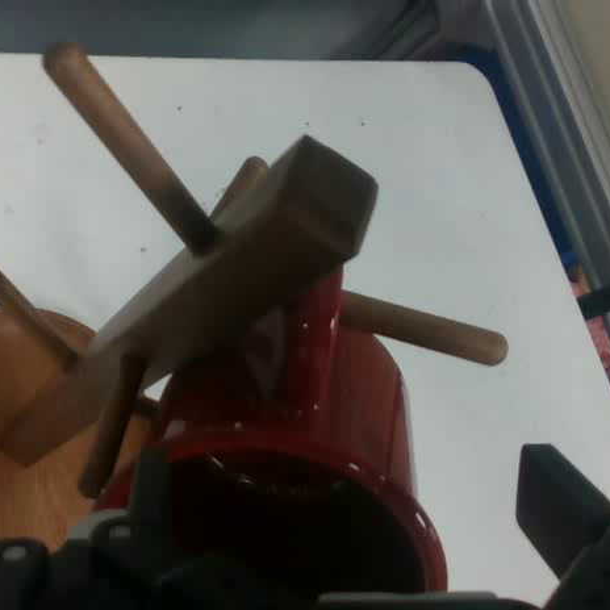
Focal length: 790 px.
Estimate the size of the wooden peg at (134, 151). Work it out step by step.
Actual size: about 6.3 cm
Opposite edges: (54, 47), (208, 248)
Size in the image = sqrt((208 - 54)^2 + (248 - 47)^2) = 253 px
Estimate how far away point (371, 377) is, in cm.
24.4
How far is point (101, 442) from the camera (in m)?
0.24
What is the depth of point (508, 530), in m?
0.58
